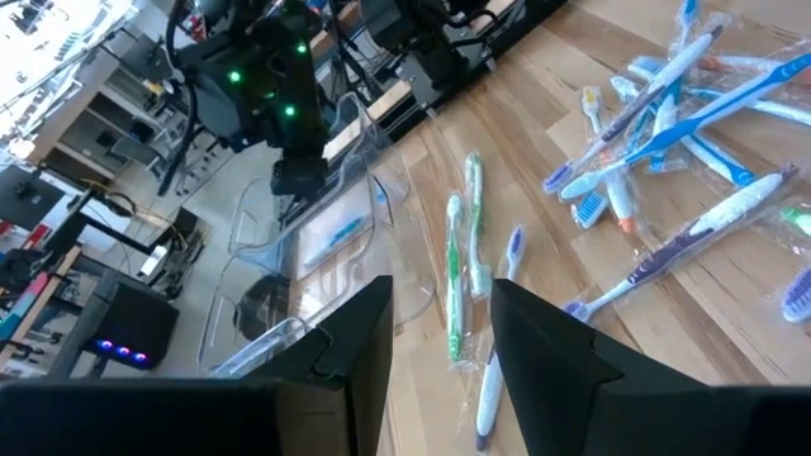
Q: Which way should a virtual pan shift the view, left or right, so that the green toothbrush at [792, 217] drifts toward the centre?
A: Right.
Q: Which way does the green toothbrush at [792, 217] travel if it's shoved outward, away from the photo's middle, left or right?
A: Right.
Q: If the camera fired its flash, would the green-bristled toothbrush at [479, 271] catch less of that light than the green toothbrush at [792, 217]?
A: Yes.
